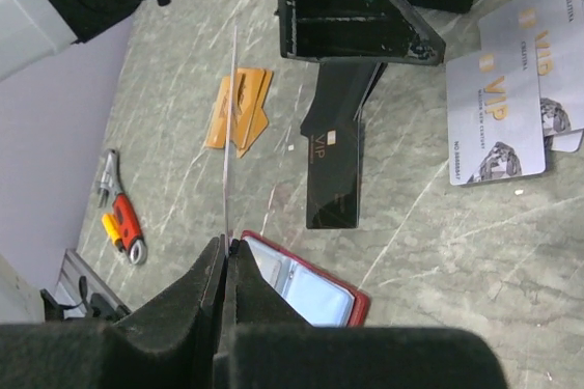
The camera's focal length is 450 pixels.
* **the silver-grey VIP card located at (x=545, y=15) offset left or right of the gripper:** right by 17.8 cm
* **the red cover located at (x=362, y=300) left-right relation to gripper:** right
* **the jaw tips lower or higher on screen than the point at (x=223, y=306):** higher
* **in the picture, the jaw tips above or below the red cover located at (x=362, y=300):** above
